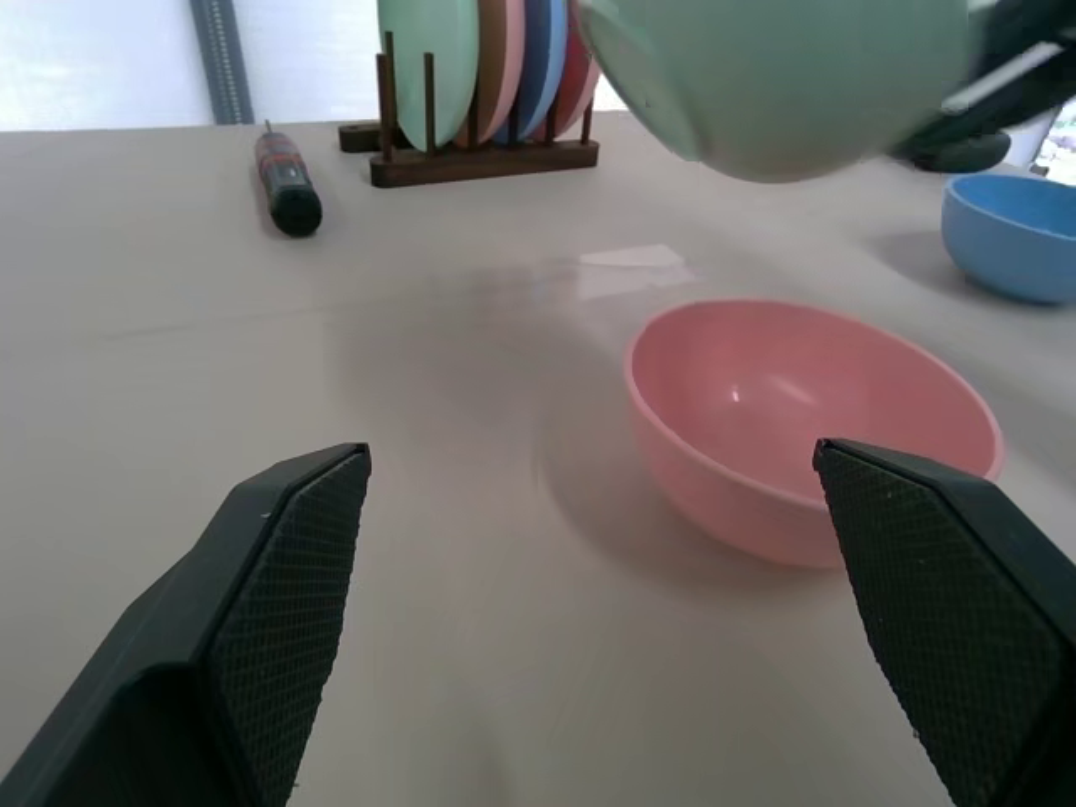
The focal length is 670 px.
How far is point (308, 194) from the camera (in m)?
0.467
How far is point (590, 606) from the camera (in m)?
0.233
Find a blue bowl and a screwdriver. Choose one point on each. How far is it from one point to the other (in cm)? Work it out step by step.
Blue bowl: at (1014, 236), depth ≈ 42.0 cm
Screwdriver: at (286, 179), depth ≈ 47.5 cm
Difference in the image plane ≈ 48.9 cm
Depth difference = 47.5 - 42.0 = 5.5 cm
Distance = sqrt(difference in the image plane^2 + depth difference^2) = sqrt(48.9^2 + 5.5^2) = 49.2 cm
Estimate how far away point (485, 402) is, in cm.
32.9
